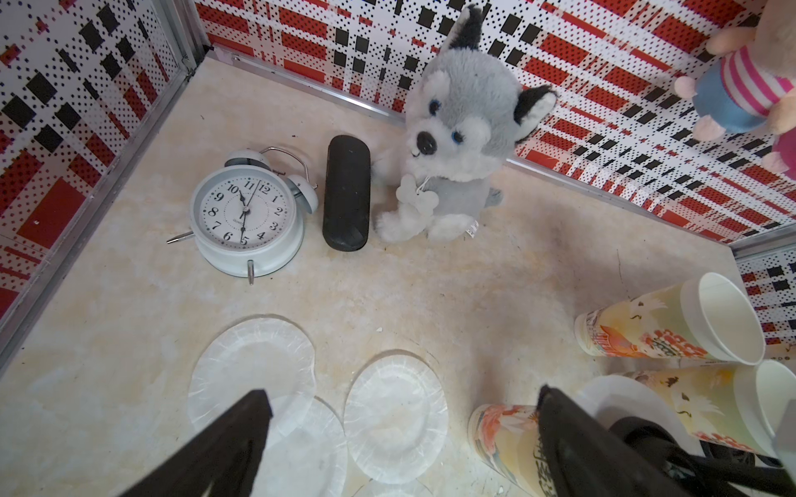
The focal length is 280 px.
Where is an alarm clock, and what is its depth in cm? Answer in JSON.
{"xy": [244, 214], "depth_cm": 30.2}
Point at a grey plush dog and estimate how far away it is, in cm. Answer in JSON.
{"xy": [471, 111], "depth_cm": 24.0}
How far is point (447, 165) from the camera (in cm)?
27.0
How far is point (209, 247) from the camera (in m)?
0.278
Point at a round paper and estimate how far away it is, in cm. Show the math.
Position in the image: (396, 408)
Edge pixels: (345, 432), (446, 407)
Span in the image = √((446 - 345)² + (432 - 407)²) = 104 px
Actual span ≈ 11.8 cm
Distance from the camera = focal length · actual span / span in the image = 280 · 11.8 / 104 = 31.8 cm
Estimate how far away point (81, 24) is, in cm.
29.1
